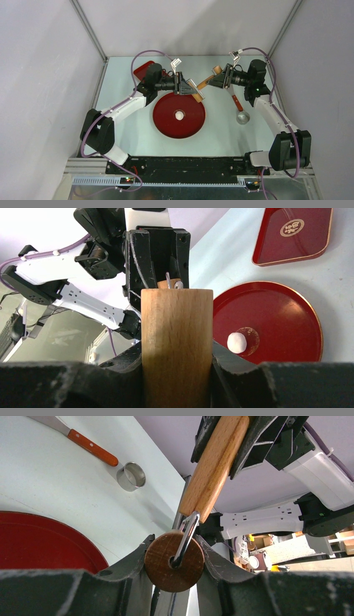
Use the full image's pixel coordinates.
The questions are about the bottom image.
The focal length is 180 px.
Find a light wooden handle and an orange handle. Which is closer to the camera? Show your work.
Light wooden handle: at (213, 466), depth ≈ 13.2 cm
Orange handle: at (90, 447), depth ≈ 39.8 cm
Depths: 13.2 < 39.8
Closer: light wooden handle
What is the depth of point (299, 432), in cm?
24.9
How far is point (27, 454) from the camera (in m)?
0.31
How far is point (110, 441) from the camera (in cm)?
47.3
